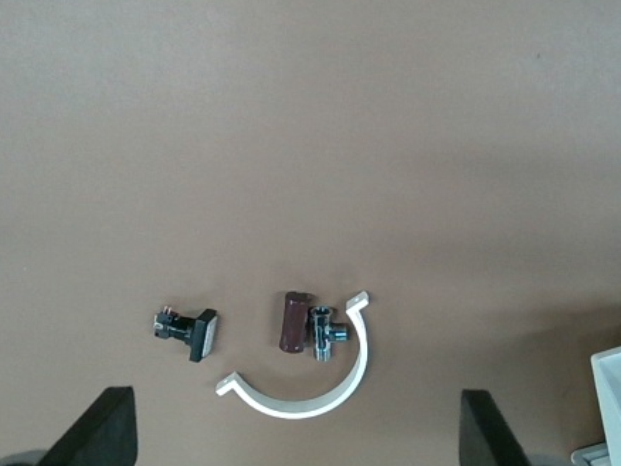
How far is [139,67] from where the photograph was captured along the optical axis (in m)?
0.547

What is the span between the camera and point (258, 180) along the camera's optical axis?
0.576 metres

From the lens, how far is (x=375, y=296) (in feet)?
1.997

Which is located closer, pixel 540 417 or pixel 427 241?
pixel 427 241

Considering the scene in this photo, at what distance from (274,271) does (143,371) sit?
19.1 cm

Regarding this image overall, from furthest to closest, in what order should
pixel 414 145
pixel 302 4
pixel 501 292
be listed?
1. pixel 501 292
2. pixel 414 145
3. pixel 302 4

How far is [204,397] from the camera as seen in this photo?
0.642 metres

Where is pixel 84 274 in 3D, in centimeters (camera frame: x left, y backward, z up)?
(24.4, -60.5, -4.4)

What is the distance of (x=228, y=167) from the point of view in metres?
0.573

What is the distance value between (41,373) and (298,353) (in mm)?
291

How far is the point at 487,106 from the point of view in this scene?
21.82 inches

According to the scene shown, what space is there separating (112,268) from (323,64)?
312 millimetres

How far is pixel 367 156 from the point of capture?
568mm

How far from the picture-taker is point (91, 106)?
558 mm

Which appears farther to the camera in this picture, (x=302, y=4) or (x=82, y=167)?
(x=82, y=167)

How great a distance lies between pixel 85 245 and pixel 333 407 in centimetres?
33.1

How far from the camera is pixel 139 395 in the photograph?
642 millimetres

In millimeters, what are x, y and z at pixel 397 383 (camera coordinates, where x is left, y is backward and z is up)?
(-101, -636, -173)

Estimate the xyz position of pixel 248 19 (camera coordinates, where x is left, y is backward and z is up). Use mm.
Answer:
(60, -535, 211)

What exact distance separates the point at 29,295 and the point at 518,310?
0.541 metres

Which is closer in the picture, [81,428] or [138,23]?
[81,428]

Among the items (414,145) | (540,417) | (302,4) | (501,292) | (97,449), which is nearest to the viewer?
(97,449)

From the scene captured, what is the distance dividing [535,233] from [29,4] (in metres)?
0.567
